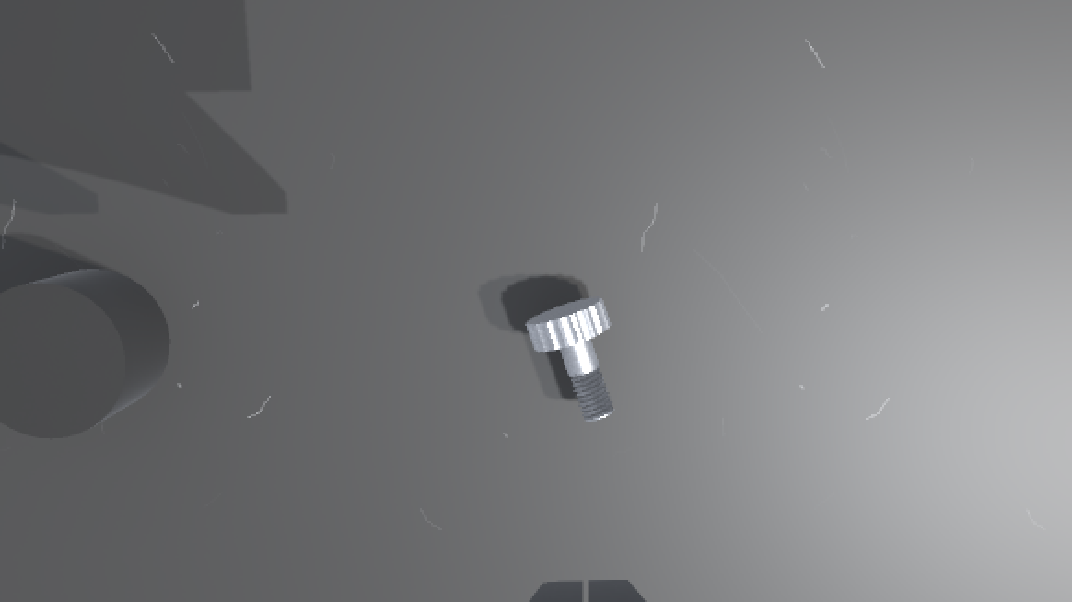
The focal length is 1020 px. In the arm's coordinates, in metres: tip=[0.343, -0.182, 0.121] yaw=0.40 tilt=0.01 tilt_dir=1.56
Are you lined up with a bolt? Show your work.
Bolt: pixel (575, 343)
Going straight down, the gripper lands at: (578, 388)
Error right in the picture ≈ 0.000 m
Error up in the picture ≈ 0.013 m
Picture right, in the arm's axes = (cos(yaw), sin(yaw)) = (cos(0.40), sin(0.40)) = (0.921, 0.389)
Picture up, in the arm's axes = (-sin(yaw), cos(yaw)) = (-0.389, 0.921)
Move = error right × picture right + error up × picture up = 0.000 × (0.921, 0.389) + 0.013 × (-0.389, 0.921) = (-0.005, 0.012) m
New position = tip + move = (0.343, -0.182) + (-0.005, 0.012) = (0.338, -0.170) m
Distance to move = √((-0.005)² + 0.012²) = 0.013 m
Lined up (within 0.02 m)? 0.013 < 0.02, so yes
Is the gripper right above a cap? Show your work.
Cap: pixel (78, 350)
Going straight down, the gripper lands at: (578, 388)
Error right in the picture ≈ -0.110 m
Error up in the picture ≈ 0.016 m
Picture right, in the arm's axes = (cos(yaw), sin(yaw)) = (cos(0.40), sin(0.40)) = (0.921, 0.389)
Picture up, in the arm's axes = (-sin(yaw), cos(yaw)) = (-0.389, 0.921)
Move = error right × picture right + error up × picture up = -0.110 × (0.921, 0.389) + 0.016 × (-0.389, 0.921) = (-0.108, -0.028) m
New position = tip + move = (0.343, -0.182) + (-0.108, -0.028) = (0.235, -0.210) m
Distance to move = √((-0.108)² + (-0.028)²) = 0.112 m
Lined up (within 0.02 m)? 0.112 ≥ 0.02, so no
